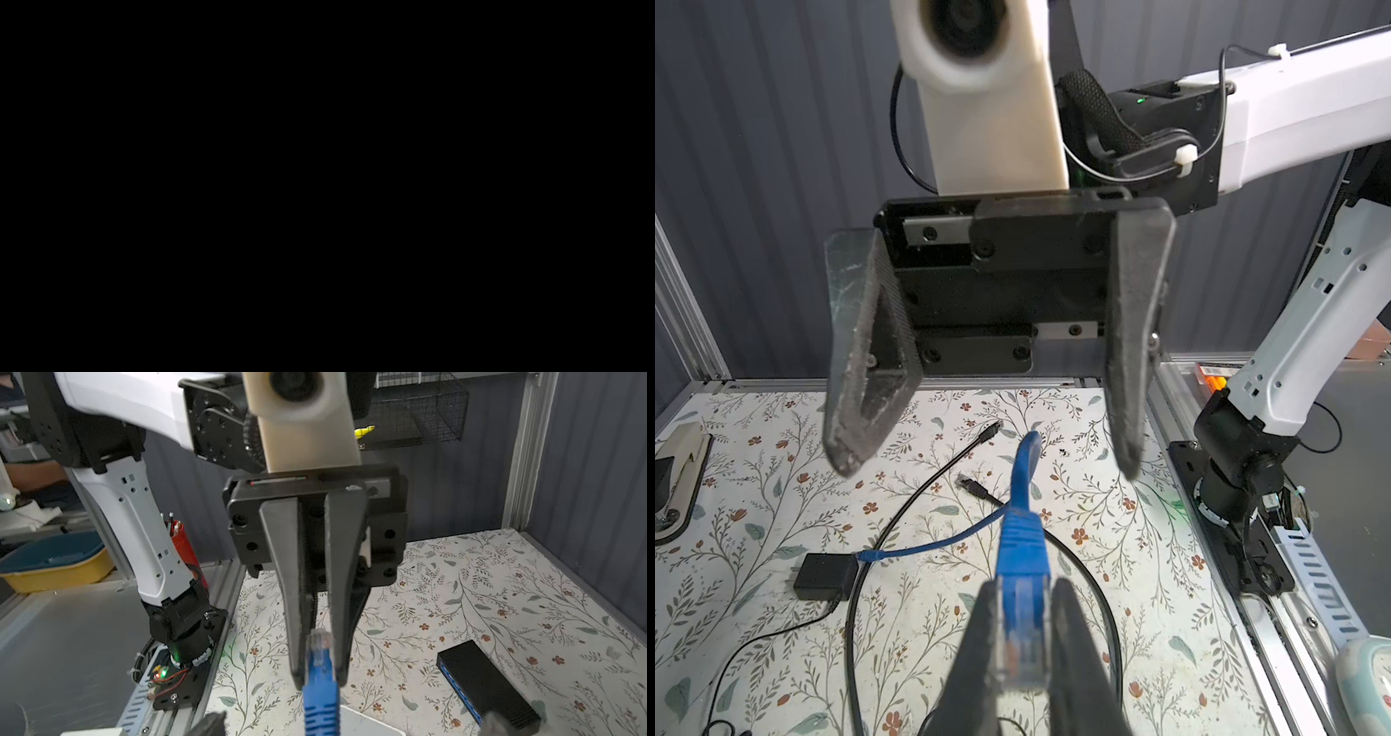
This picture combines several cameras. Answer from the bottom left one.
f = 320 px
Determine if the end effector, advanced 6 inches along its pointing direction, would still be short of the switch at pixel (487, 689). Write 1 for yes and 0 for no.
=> 1
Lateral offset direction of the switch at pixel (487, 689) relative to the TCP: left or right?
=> Right
